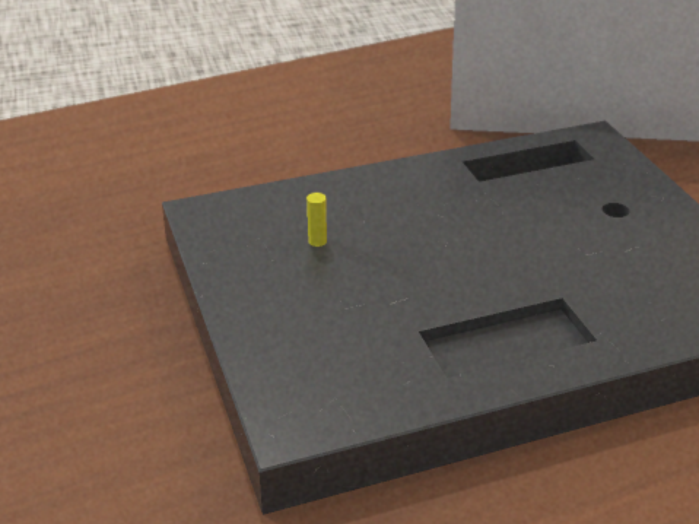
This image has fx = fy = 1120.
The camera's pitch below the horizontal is 36 degrees.
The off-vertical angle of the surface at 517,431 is 0 degrees.
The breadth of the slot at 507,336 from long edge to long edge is 2 centimeters.
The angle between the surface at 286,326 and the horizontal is 0 degrees.
